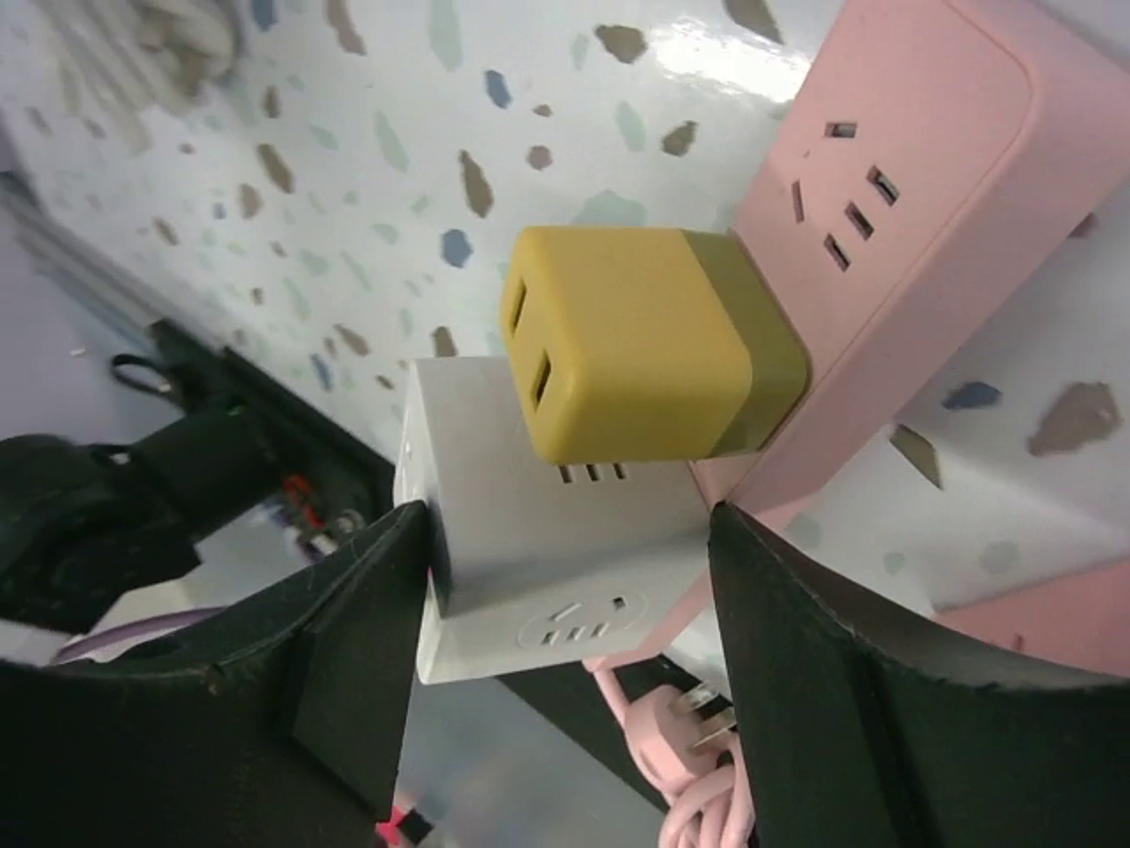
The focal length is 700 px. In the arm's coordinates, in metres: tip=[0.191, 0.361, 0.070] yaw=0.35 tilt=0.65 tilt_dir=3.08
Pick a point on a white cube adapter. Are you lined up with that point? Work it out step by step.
White cube adapter: pixel (548, 566)
Spot straight below the gripper: (572, 518)
Offset right in the picture ≈ 0.005 m, after correcting for the viewing angle (in raw pixels, the point is left of the landing spot)
Offset up in the picture ≈ 0.003 m
Picture right, in the arm's axes = (cos(yaw), sin(yaw)) = (cos(0.35), sin(0.35)) = (0.939, 0.343)
Picture up, in the arm's axes = (-sin(yaw), cos(yaw)) = (-0.343, 0.939)
Move = offset right × picture right + offset up × picture up = 0.005 × (0.939, 0.343) + 0.003 × (-0.343, 0.939) = (0.004, 0.005) m
Target = tip + move = (0.191, 0.361) + (0.004, 0.005) = (0.195, 0.366) m
Distance to move = √(0.004² + 0.005²) = 0.006 m
Lined up (within 0.02 m)? 0.006 < 0.02, so yes
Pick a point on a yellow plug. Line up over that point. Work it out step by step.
Yellow plug: pixel (636, 345)
Spot straight below the gripper: (572, 518)
Offset right in the picture ≈ 0.016 m
Offset up in the picture ≈ 0.049 m
Picture right, in the arm's axes = (cos(yaw), sin(yaw)) = (cos(0.35), sin(0.35)) = (0.939, 0.343)
Picture up, in the arm's axes = (-sin(yaw), cos(yaw)) = (-0.343, 0.939)
Move = offset right × picture right + offset up × picture up = 0.016 × (0.939, 0.343) + 0.049 × (-0.343, 0.939) = (-0.002, 0.051) m
Target = tip + move = (0.191, 0.361) + (-0.002, 0.051) = (0.189, 0.412) m
Distance to move = √((-0.002)² + 0.051²) = 0.051 m
Lined up before moving (within 0.02 m)? 0.051 ≥ 0.02, so no
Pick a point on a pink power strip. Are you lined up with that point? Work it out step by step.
Pink power strip: pixel (919, 230)
Spot straight below the gripper: (572, 518)
Offset right in the picture ≈ 0.048 m
Offset up in the picture ≈ 0.067 m
Picture right, in the arm's axes = (cos(yaw), sin(yaw)) = (cos(0.35), sin(0.35)) = (0.939, 0.343)
Picture up, in the arm's axes = (-sin(yaw), cos(yaw)) = (-0.343, 0.939)
Move = offset right × picture right + offset up × picture up = 0.048 × (0.939, 0.343) + 0.067 × (-0.343, 0.939) = (0.022, 0.079) m
Target = tip + move = (0.191, 0.361) + (0.022, 0.079) = (0.213, 0.440) m
Distance to move = √(0.022² + 0.079²) = 0.082 m
Lined up (within 0.02 m)? 0.082 ≥ 0.02, so no
